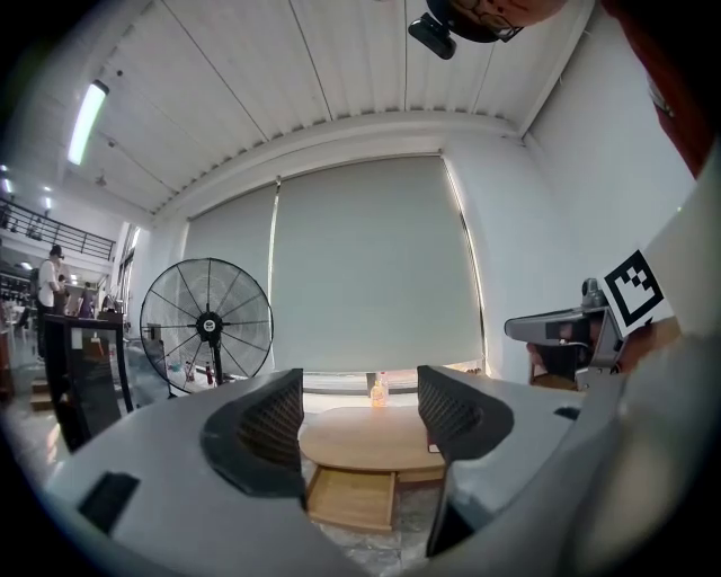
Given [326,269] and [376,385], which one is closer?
[376,385]

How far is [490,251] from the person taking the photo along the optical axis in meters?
1.05

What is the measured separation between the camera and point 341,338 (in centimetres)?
129.5

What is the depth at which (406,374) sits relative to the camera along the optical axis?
131.6cm

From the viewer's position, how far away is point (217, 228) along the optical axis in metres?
1.67

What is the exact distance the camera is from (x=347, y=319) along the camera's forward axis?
1.31 meters

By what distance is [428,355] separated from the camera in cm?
119.6

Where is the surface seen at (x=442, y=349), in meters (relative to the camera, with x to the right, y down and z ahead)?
(0.611, 0.481, 1.189)

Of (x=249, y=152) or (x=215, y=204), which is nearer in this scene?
(x=249, y=152)

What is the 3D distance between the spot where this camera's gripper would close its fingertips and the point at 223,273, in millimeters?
1121

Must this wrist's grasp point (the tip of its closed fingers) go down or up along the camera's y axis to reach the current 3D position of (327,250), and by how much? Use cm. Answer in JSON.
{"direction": "up", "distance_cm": 36.4}

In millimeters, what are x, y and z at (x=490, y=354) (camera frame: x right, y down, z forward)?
(1007, 530, 1101)

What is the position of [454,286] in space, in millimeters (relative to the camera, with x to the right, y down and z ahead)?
(728, -2, 1247)

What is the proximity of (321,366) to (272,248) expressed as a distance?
1.17 metres

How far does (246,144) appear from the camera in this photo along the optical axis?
134.0 cm

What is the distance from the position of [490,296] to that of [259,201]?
2.41m

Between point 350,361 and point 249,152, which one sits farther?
point 249,152

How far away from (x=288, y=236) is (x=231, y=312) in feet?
2.95

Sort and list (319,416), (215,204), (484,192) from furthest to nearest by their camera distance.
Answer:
(215,204) → (484,192) → (319,416)

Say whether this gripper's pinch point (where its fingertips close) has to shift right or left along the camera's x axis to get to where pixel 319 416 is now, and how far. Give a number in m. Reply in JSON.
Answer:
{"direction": "left", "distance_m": 0.279}

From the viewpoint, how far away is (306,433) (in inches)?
28.47

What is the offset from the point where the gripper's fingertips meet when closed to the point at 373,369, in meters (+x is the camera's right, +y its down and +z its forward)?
(0.079, 0.577, 1.120)

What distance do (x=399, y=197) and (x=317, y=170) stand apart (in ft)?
3.07

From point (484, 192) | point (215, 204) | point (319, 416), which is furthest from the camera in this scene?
point (215, 204)

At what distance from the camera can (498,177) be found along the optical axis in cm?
110.6

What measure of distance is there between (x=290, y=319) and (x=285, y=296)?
0.20 m

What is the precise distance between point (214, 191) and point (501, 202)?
310.3cm
